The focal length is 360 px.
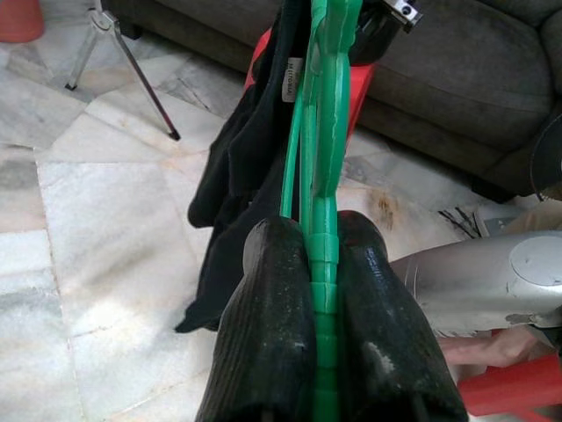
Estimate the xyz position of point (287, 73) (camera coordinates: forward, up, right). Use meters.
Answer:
(0.181, 0.069, 0.002)

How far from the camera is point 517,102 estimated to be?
3.407 feet

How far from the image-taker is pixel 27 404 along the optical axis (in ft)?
2.251

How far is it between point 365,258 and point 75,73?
52.46 inches

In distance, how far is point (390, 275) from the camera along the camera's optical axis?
2.68 inches

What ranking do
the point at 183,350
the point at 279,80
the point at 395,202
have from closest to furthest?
the point at 279,80 → the point at 183,350 → the point at 395,202

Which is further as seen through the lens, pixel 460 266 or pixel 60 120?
pixel 60 120

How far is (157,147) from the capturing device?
1.103 m

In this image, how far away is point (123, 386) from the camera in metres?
0.733

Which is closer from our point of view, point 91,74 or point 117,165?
point 117,165

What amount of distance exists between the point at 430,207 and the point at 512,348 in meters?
0.543

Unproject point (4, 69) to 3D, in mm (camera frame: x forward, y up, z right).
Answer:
(1157, 456, -915)

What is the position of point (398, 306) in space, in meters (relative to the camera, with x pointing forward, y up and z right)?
(0.062, -0.017, 0.020)

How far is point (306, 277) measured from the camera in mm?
70

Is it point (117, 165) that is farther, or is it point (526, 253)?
point (117, 165)

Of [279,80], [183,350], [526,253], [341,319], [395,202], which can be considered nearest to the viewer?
[341,319]

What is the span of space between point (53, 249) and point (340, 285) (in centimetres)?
98.5

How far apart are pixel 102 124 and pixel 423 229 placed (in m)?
1.090

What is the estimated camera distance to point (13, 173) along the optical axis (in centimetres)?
95.3

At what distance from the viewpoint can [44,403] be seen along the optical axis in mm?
693

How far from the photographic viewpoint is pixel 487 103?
1057 millimetres

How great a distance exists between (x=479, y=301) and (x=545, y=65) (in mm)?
1102

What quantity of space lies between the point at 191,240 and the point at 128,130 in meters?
0.446
